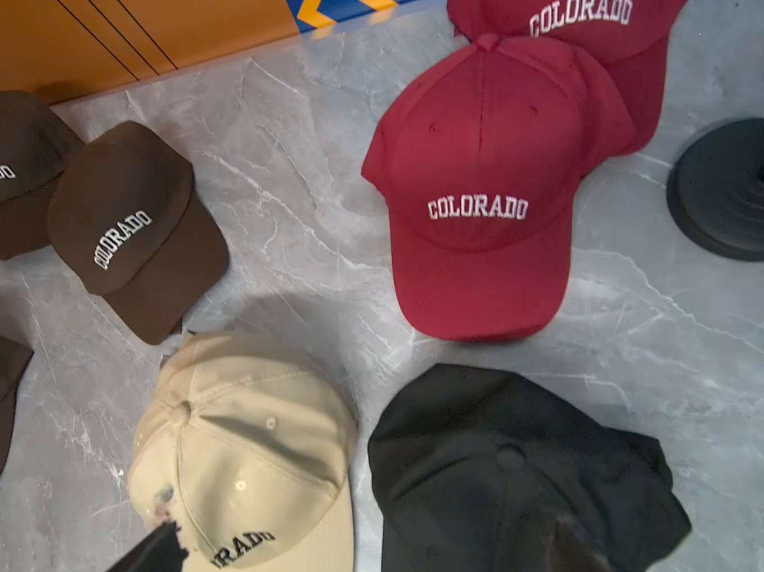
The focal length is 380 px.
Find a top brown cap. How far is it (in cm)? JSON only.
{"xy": [12, 146], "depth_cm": 50.2}
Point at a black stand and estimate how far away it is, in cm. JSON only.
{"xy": [758, 190], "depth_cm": 29.7}
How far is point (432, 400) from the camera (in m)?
0.294
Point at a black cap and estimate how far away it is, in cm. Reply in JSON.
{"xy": [488, 457], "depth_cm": 23.4}
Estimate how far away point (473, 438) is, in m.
0.237
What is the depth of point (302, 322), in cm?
40.8
